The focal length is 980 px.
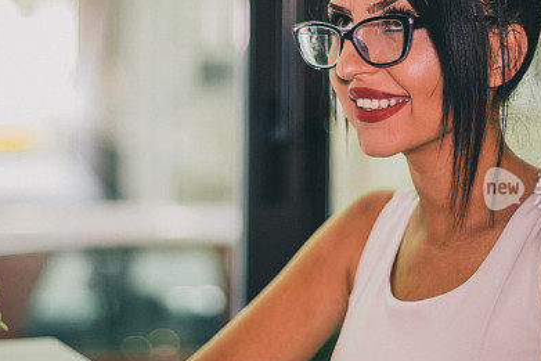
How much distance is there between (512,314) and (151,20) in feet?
9.86

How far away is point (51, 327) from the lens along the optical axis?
3.22 metres

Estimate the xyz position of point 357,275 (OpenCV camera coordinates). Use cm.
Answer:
(14, 16, 160)

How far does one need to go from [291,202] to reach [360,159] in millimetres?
300

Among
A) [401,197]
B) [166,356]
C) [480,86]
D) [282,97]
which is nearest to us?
[480,86]

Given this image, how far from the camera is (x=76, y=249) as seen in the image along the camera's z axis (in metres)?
3.41

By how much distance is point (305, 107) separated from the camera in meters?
2.51

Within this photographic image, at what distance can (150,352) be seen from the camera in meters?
3.41

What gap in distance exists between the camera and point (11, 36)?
3.64 m

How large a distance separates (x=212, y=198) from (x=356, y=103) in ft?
6.81

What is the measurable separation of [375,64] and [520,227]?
1.01 ft

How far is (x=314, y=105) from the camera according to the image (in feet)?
8.24

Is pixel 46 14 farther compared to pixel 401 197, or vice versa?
pixel 46 14

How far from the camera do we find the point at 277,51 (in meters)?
2.50

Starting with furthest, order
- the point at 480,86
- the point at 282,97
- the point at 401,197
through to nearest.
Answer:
the point at 282,97 → the point at 401,197 → the point at 480,86

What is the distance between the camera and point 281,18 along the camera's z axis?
2.49m

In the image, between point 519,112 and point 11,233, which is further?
point 11,233

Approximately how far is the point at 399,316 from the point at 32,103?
8.67 ft

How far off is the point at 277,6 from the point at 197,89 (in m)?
1.29

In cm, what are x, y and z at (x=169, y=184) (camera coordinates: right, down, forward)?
(-41, 2, 401)

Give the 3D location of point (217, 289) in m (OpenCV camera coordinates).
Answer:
(-0.18, 0.38, 3.39)

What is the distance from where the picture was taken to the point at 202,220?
3539 mm
